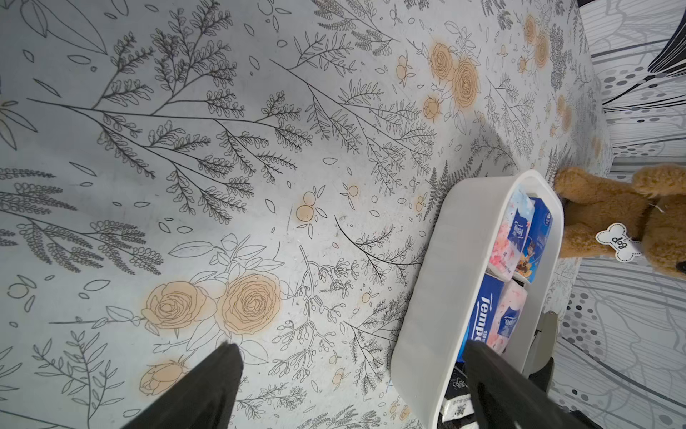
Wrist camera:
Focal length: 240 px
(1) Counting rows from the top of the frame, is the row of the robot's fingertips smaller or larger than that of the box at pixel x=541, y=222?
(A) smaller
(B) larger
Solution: (B)
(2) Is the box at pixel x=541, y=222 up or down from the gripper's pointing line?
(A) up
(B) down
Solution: (B)
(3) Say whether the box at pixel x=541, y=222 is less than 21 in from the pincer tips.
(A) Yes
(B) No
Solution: (A)
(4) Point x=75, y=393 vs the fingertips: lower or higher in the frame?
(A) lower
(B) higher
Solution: (A)
